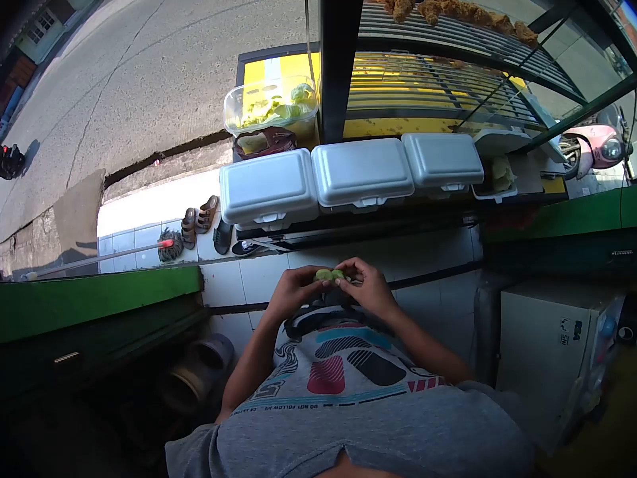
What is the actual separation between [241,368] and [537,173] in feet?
3.210

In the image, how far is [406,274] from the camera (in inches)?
53.69

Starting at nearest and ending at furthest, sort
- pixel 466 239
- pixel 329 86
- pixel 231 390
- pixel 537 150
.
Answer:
pixel 329 86 < pixel 231 390 < pixel 537 150 < pixel 466 239

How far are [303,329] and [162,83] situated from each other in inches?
92.08

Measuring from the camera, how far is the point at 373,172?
1.390 feet

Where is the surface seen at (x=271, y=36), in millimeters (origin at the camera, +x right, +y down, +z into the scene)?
(-432, -1728, 1530)

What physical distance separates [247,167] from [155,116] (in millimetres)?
1871

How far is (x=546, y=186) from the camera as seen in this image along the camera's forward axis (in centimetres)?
54.1

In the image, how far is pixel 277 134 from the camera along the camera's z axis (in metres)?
0.487

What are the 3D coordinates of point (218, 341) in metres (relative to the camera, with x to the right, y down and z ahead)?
(-0.568, 0.581, 1.220)

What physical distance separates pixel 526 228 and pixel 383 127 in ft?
2.499

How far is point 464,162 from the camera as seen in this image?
0.428m

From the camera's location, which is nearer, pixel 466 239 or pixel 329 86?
pixel 329 86

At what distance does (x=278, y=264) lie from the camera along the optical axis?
135.6 cm

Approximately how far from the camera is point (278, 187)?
425 mm

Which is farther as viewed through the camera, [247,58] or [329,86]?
[247,58]

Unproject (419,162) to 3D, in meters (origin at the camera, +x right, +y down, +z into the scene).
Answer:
(0.197, -0.149, 0.434)

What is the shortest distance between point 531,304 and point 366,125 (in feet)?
4.027

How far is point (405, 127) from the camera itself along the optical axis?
541 millimetres

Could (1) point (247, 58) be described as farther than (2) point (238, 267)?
No

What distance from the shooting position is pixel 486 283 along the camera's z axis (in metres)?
1.315

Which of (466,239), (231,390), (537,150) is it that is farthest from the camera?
(466,239)

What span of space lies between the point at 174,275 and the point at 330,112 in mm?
1091
